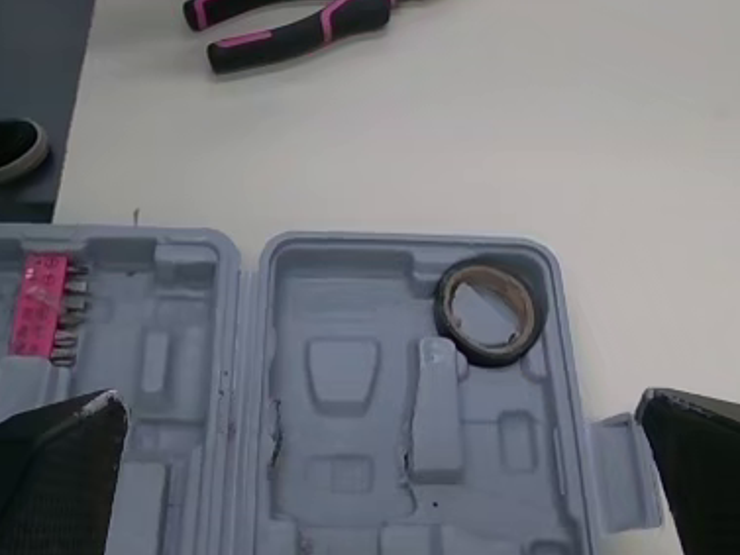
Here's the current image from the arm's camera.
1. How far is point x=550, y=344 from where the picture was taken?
The depth is 11.5 in.
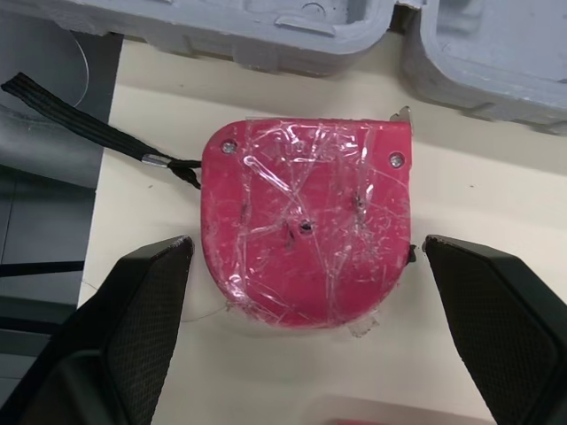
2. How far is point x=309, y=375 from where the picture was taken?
The depth is 4.3 in.
